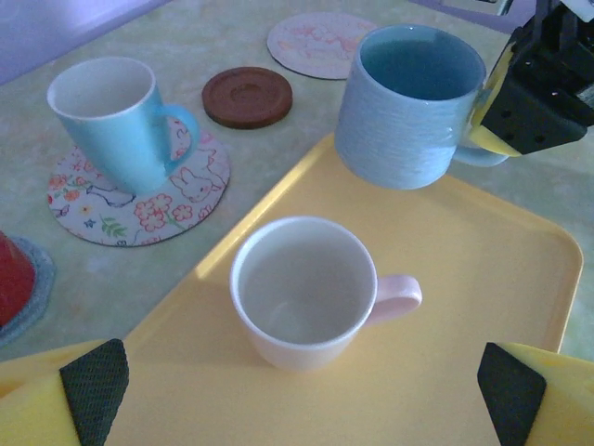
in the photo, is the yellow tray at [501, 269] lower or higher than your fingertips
Higher

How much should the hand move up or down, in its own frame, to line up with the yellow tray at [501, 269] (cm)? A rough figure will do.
Down: 12 cm

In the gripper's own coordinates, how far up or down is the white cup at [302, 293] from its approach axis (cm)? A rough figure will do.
Down: 12 cm

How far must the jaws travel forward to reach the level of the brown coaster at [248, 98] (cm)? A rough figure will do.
Roughly 39 cm

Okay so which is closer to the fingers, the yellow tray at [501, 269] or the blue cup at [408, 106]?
The blue cup

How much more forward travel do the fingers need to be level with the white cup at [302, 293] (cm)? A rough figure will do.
Roughly 16 cm

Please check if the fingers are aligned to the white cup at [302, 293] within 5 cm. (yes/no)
No

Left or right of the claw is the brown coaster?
Left

